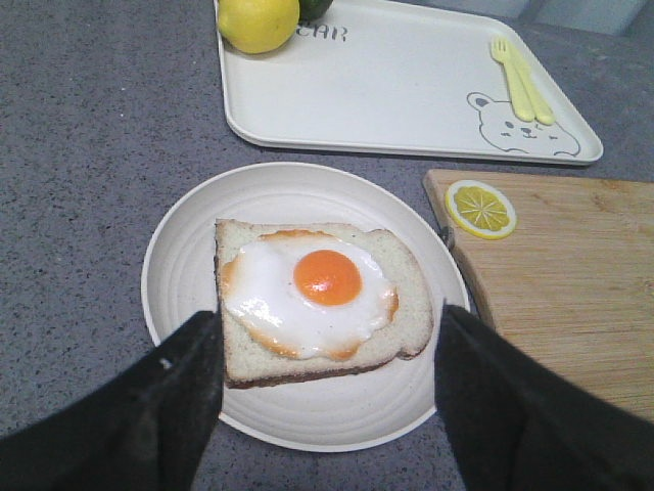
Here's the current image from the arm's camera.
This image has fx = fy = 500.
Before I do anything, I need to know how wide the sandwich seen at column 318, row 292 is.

13.4 centimetres

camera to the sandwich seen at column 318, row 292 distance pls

29.6 centimetres

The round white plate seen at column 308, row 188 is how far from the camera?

36.9 centimetres

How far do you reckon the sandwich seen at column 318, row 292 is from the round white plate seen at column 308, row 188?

9.9 centimetres

